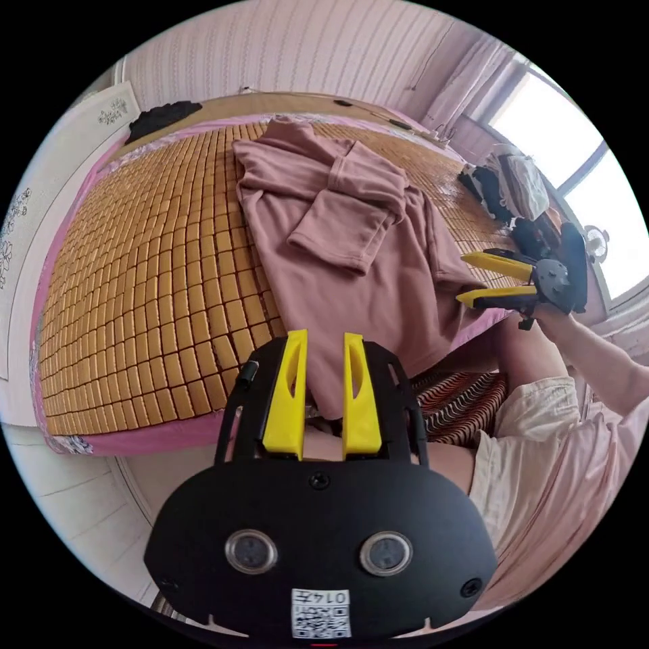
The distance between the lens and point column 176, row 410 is 18 centimetres.
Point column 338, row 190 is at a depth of 31 centimetres.
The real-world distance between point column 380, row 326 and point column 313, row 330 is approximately 10 centimetres.
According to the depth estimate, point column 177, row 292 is 22 centimetres from the camera.
